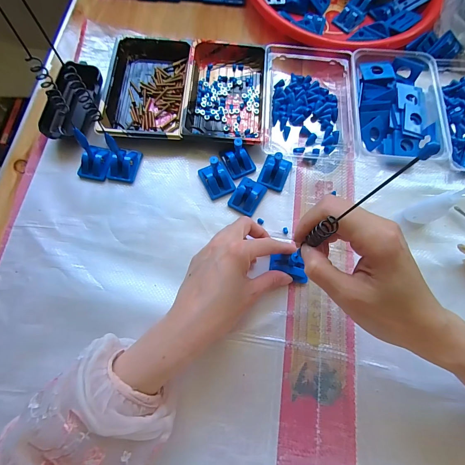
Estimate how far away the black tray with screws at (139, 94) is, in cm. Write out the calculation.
Opposite edges: (149, 38), (139, 136)
True size ≈ 13.4 cm
Apparent size = √((149 - 139)² + (136 - 38)²) = 99 px
Focal length ≈ 280 px
Depth = focal length · true size / apparent size = 280 · 13.4 / 99 = 37.9 cm
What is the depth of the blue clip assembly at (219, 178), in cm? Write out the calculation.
Opposite edges: (210, 157), (229, 194)
True size ≈ 4.9 cm
Apparent size = √((229 - 210)² + (194 - 157)²) = 42 px
Depth = focal length · true size / apparent size = 280 · 4.9 / 42 = 32.7 cm
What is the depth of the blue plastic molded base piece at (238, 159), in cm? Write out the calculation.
Opposite edges: (235, 138), (253, 172)
True size ≈ 4.7 cm
Apparent size = √((253 - 235)² + (172 - 138)²) = 38 px
Depth = focal length · true size / apparent size = 280 · 4.7 / 38 = 34.6 cm
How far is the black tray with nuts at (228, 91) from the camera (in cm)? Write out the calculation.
Opposite edges: (223, 43), (223, 139)
True size ≈ 13.1 cm
Apparent size = 139 - 43 = 96 px
Depth = focal length · true size / apparent size = 280 · 13.1 / 96 = 38.2 cm
